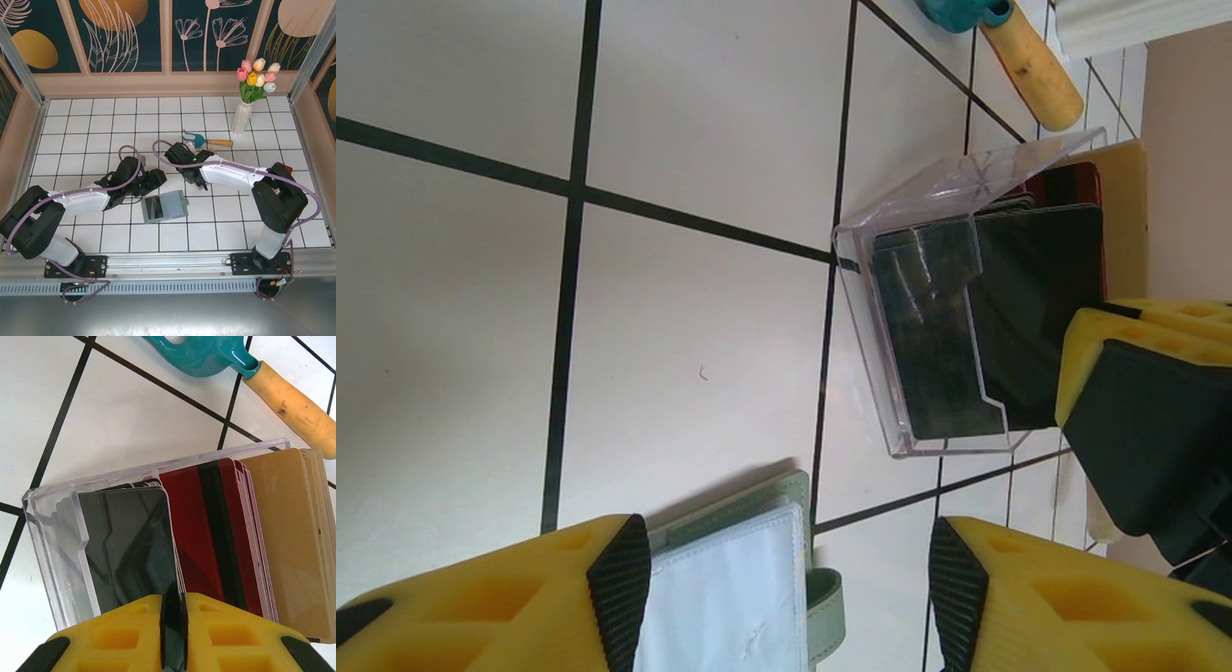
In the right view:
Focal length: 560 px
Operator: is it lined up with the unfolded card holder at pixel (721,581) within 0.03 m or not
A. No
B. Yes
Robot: A
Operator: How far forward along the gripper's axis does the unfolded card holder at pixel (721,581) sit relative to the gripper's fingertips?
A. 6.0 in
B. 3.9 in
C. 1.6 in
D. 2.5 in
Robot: C
